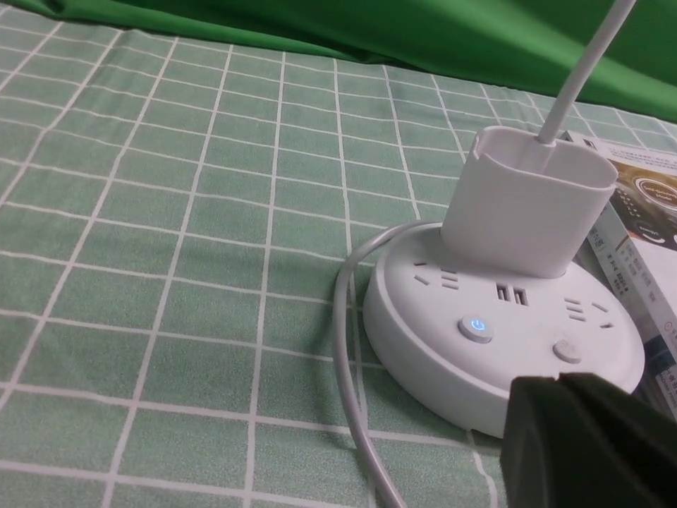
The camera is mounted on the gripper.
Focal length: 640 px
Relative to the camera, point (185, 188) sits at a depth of 396 millimeters.
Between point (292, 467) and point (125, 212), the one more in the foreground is point (292, 467).
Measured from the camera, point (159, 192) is 389 millimeters away.
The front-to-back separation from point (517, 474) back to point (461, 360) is 174 millimeters.
